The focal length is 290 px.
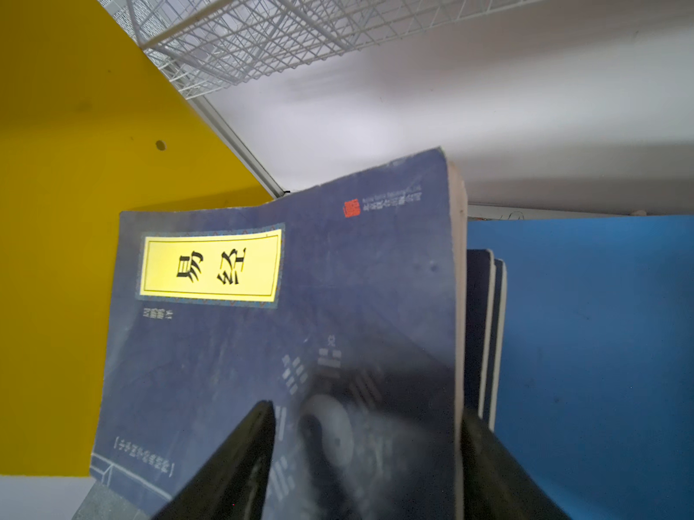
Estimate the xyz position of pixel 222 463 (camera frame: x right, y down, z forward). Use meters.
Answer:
(-0.029, 0.045, 0.072)

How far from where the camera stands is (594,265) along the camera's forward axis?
0.154m

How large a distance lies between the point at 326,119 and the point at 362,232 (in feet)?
1.190

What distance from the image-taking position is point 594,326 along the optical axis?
0.463 ft

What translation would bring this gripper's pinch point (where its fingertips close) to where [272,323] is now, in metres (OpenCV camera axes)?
(-0.032, -0.024, 0.020)

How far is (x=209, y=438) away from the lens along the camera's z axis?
12.2 cm

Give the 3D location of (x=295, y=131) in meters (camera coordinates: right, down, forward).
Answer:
(-0.081, -0.192, 0.462)

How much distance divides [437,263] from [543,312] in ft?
0.373

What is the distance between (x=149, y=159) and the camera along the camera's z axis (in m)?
0.182

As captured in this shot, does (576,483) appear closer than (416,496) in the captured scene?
No

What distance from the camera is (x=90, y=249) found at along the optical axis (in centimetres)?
16.1

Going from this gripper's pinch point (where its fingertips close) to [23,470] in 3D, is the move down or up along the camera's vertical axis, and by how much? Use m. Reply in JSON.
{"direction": "down", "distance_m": 0.043}

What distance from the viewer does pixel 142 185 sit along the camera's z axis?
0.179 m

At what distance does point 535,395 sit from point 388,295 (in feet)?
0.353

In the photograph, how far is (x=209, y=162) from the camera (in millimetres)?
214

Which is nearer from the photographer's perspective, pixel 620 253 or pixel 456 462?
pixel 456 462

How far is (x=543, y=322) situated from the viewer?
0.152 metres

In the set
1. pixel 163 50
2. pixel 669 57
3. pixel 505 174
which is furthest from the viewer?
pixel 505 174

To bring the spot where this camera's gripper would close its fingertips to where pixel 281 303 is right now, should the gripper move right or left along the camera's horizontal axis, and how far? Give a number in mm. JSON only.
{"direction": "left", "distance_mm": 29}

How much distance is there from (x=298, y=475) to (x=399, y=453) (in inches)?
1.40

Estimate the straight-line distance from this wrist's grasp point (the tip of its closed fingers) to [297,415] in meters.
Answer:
0.020

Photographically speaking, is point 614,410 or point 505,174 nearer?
point 614,410

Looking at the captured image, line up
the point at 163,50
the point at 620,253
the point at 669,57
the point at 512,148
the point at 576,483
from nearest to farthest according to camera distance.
the point at 576,483, the point at 620,253, the point at 163,50, the point at 669,57, the point at 512,148

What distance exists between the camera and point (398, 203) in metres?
0.090

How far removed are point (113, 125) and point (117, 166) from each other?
0.069 feet

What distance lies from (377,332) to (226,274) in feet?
0.274

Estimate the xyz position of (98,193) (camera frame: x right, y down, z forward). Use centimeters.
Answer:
(-13.3, -3.4, 16.3)
